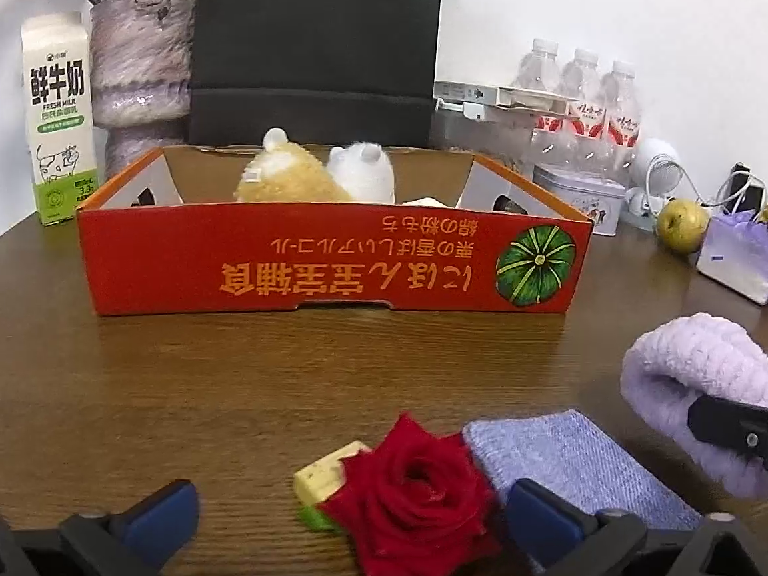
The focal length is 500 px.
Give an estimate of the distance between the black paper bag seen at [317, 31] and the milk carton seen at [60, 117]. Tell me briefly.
It comes to 27.9 centimeters.

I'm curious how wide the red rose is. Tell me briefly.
roughly 4.7 centimeters

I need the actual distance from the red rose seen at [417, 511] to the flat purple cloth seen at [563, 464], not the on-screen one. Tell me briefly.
It's about 7.1 centimeters.

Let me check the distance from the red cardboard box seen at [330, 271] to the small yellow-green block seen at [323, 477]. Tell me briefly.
About 15.0 centimeters, straight-line.

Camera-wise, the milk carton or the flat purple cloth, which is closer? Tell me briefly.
the flat purple cloth

